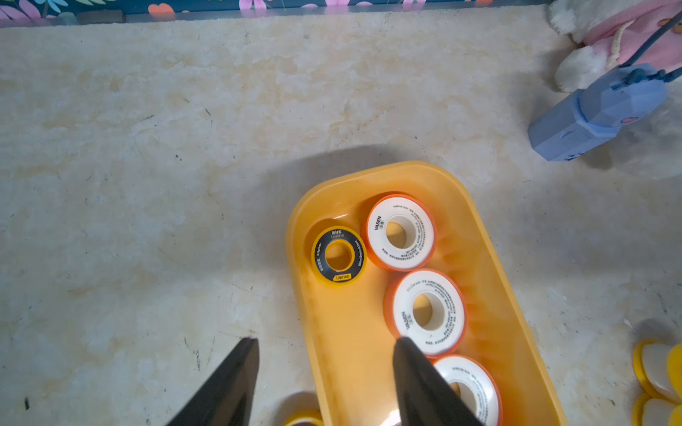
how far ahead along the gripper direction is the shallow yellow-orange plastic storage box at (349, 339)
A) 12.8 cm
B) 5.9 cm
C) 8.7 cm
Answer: C)
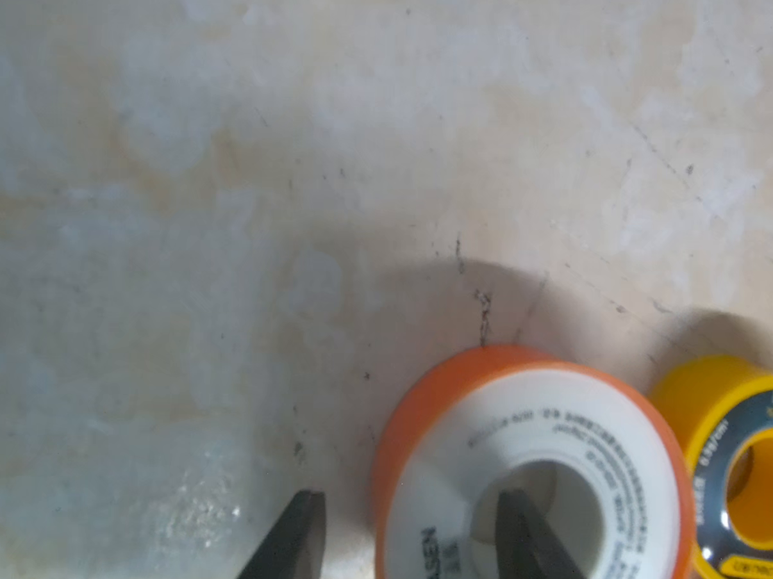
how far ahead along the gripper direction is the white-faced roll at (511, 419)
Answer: 0.7 cm.
